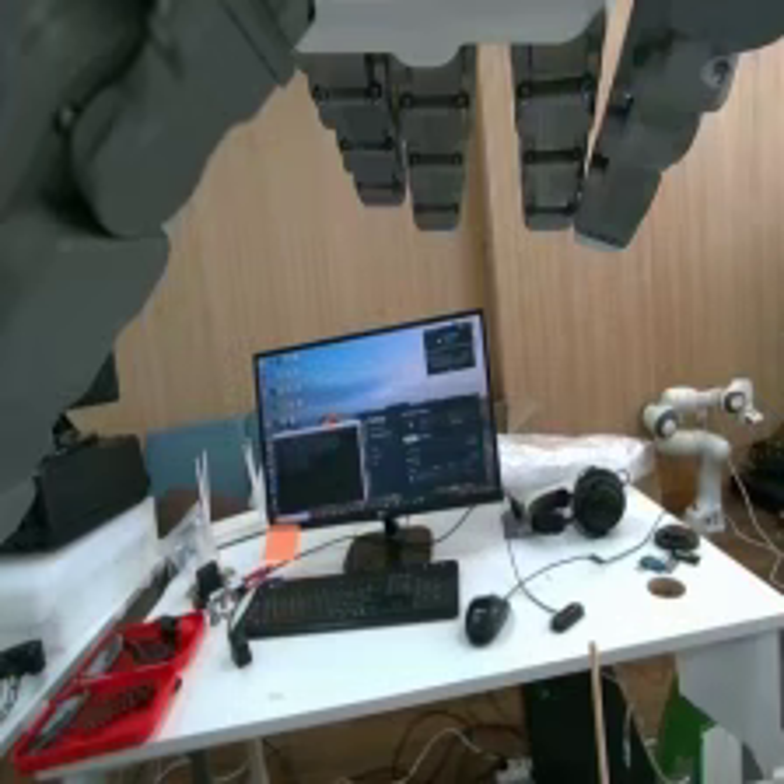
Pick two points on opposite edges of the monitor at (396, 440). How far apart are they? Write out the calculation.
True span ~ 52.4 cm
Edges: (265, 455), (491, 430)
Span in the image = sqrt((491 - 265)**2 + (455 - 430)**2) = 227 px
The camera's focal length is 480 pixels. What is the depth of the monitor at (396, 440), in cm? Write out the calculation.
Depth = focal length * true span / span in the image = 480 * 52.4 / 227 = 110.8 cm
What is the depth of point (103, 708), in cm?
78.2
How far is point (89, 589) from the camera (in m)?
1.071
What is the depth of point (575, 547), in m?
1.008
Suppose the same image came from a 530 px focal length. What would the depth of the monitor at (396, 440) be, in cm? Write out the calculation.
Depth = focal length * true span / span in the image = 530 * 52.4 / 227 = 122.3 cm
